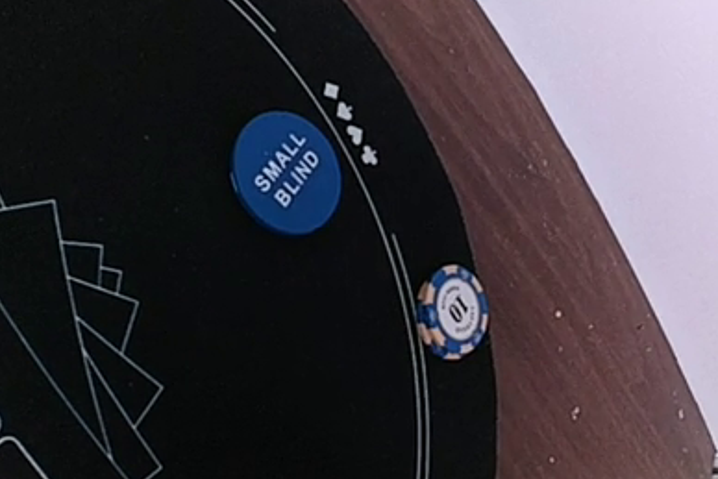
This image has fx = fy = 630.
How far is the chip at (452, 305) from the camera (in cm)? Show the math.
Physical span ≈ 4.2 cm
Edge pixels: (452, 265), (452, 359)
Span in the image = 359 - 265 = 94 px
Depth = focal length * physical span / span in the image = 630 * 4.2 / 94 = 28.1 cm
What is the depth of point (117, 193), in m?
0.19
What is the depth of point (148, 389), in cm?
19.0
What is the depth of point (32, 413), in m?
0.16
